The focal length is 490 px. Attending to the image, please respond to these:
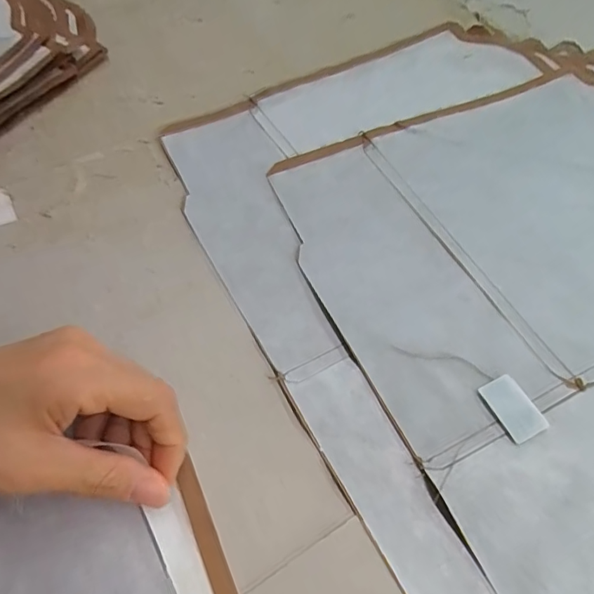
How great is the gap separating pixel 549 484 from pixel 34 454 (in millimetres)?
227

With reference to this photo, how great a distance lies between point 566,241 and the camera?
12.23 inches

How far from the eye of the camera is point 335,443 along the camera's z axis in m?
0.252

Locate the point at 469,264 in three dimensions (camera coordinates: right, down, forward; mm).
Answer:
(104, -20, 296)

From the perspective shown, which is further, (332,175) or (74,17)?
(74,17)

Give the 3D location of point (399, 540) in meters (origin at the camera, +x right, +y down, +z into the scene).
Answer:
(0.048, 0.114, 0.230)

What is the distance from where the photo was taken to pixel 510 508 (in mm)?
229

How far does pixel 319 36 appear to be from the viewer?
1.514ft

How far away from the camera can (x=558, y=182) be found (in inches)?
13.32

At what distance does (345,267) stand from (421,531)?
14.9 centimetres

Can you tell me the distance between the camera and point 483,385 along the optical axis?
25.8 cm

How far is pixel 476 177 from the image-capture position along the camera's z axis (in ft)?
1.122

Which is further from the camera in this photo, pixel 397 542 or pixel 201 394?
pixel 201 394

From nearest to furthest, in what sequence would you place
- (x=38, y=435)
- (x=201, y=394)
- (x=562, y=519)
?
(x=38, y=435), (x=562, y=519), (x=201, y=394)

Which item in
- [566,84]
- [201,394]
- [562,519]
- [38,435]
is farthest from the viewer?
[566,84]

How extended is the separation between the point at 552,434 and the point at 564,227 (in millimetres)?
143

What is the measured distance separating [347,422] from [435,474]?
4.9 cm

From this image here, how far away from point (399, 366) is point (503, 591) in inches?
4.37

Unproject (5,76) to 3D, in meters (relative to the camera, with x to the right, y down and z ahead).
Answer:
(-0.221, -0.168, 0.375)

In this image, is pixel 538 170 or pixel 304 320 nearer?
pixel 304 320

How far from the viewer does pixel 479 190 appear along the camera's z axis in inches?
13.27

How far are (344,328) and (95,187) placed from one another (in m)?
0.201

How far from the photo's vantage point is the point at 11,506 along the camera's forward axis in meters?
0.236
